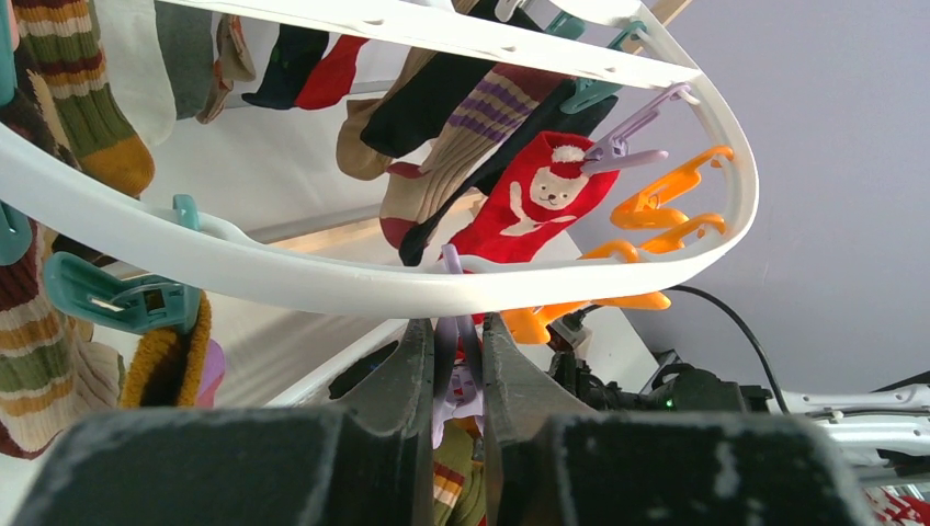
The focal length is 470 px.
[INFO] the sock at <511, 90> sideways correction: right 2.7 cm
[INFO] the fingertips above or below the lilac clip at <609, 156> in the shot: below
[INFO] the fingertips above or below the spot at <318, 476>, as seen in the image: above
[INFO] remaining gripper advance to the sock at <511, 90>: 16.4 cm
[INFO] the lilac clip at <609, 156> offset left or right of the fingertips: right 8.8 cm
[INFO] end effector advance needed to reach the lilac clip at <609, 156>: 15.2 cm
